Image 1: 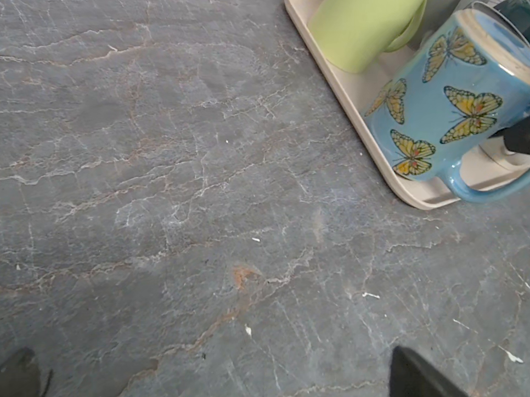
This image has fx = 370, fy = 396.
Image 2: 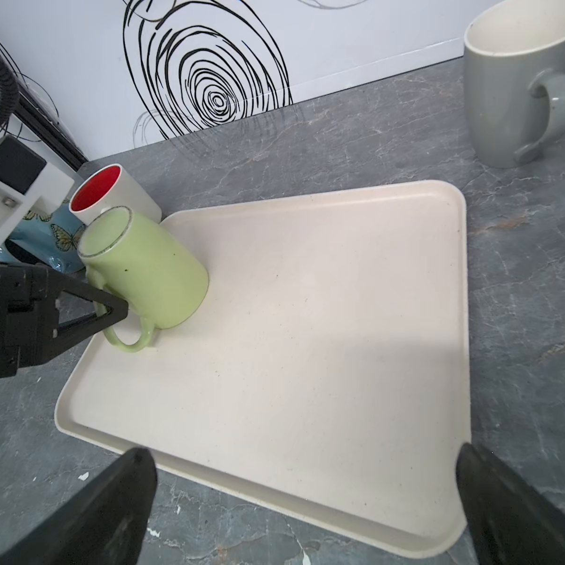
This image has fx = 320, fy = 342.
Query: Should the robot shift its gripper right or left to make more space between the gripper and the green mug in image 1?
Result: Left
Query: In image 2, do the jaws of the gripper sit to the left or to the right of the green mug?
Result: Right
